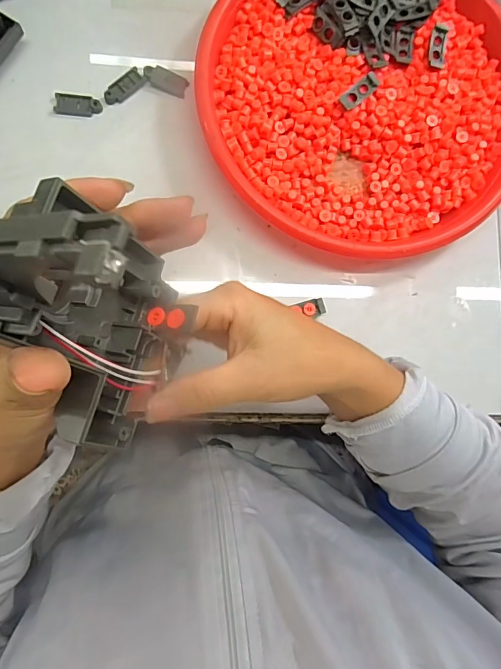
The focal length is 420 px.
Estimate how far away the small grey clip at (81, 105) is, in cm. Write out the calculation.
Edge pixels: (54, 103), (103, 108)
True size ≈ 3.8 cm
Size in the image = √((103 - 54)² + (108 - 103)²) = 49 px
Distance = focal length × true size / size in the image = 420 × 3.8 / 49 = 32.6 cm
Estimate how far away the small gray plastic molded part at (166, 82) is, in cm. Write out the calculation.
Edge pixels: (143, 70), (187, 88)
True size ≈ 3.8 cm
Size in the image = √((187 - 143)² + (88 - 70)²) = 48 px
Distance = focal length × true size / size in the image = 420 × 3.8 / 48 = 33.2 cm
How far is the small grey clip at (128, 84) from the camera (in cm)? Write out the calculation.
Edge pixels: (105, 102), (143, 72)
True size ≈ 3.8 cm
Size in the image = √((143 - 105)² + (102 - 72)²) = 48 px
Distance = focal length × true size / size in the image = 420 × 3.8 / 48 = 33.2 cm
